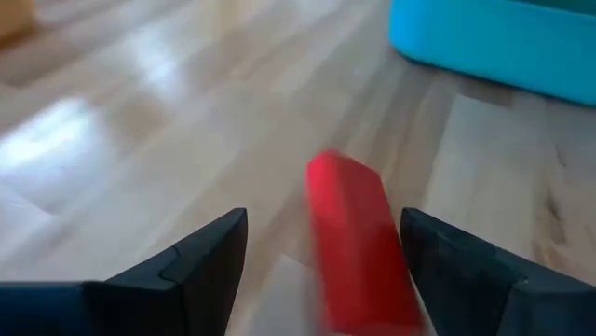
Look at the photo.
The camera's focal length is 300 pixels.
Operator: From this vantage point, how far off is the spot at (577, 70)? (Unit: centimeters) Roughly is fine. Say it as you would aloud.
Robot: sixteen centimetres
Operator: quick check: the spot at (118, 97) or the spot at (122, 172) closer to cam?
Robot: the spot at (122, 172)
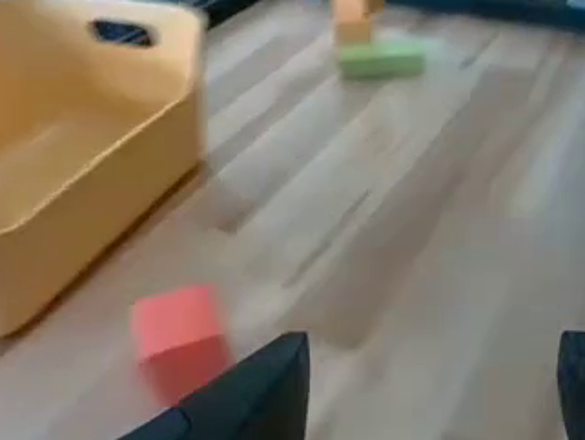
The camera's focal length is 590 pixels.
Operator: From this vantage point, how far off is the spot at (130, 358)? (Unit: centimeters) Roughly is fine. Say it as you would aloud.
Robot: twenty-five centimetres
Operator: quick check: the spot at (523, 300) or the spot at (206, 86) closer to cam?
Robot: the spot at (523, 300)
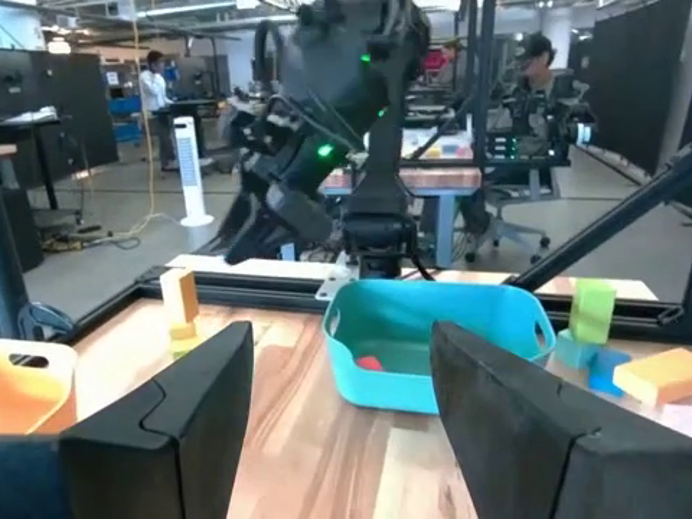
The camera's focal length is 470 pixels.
Operator: From this vantage point, how far off is the spot at (33, 156)? (Unit: centimeters) Roughly is fine. Say it as you would aloud.
Robot: three hundred fifty-four centimetres
Operator: quick check: the spot at (503, 441) or the spot at (629, 65) closer to cam?
Robot: the spot at (503, 441)
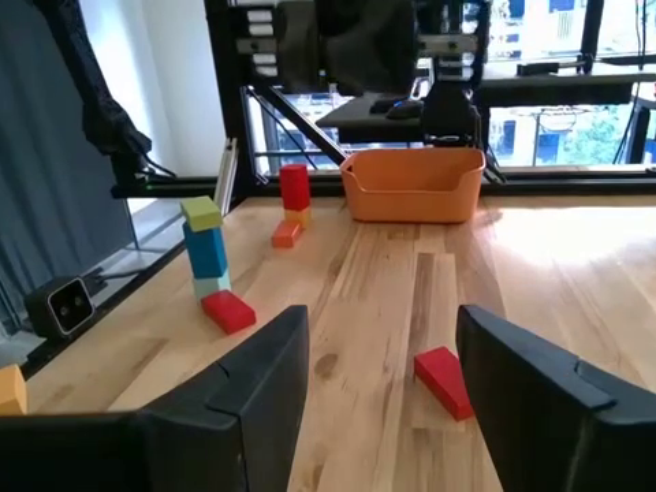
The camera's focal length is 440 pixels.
Operator: From this vantage point, how far off is the spot at (159, 129)? (Unit: centimeters) Roughly is fine. Say it as you would aloud.
Robot: three hundred sixty-five centimetres
Operator: quick check: the spot at (569, 119) or the spot at (126, 163) closer to cam?
Robot: the spot at (126, 163)
